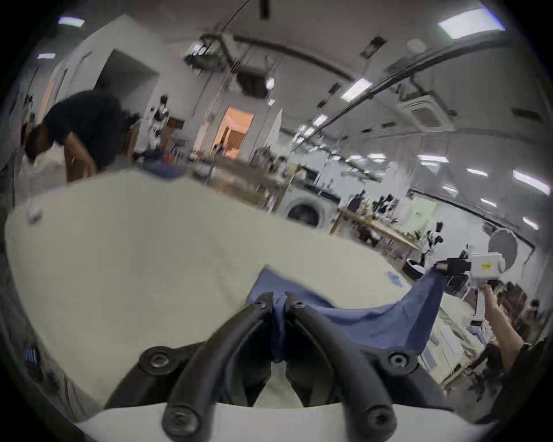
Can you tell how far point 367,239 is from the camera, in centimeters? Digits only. 420.7
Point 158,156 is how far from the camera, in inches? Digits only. 109.7
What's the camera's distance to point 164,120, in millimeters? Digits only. 2700
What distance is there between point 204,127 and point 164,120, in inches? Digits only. 109.4
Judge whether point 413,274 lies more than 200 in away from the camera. Nope
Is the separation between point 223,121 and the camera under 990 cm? Yep
